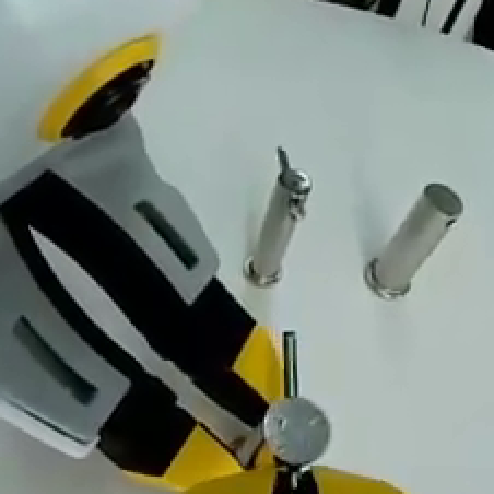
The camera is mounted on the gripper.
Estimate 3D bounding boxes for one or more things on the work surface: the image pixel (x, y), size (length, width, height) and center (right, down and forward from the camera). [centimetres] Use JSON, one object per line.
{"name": "silver metal cylinder", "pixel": [287, 202], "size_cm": [2.0, 1.3, 6.3], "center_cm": [1.1, -0.5, 20.0]}
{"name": "silver metal cylinder", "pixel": [438, 208], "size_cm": [2.0, 1.9, 6.4], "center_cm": [7.7, 0.0, 21.0]}

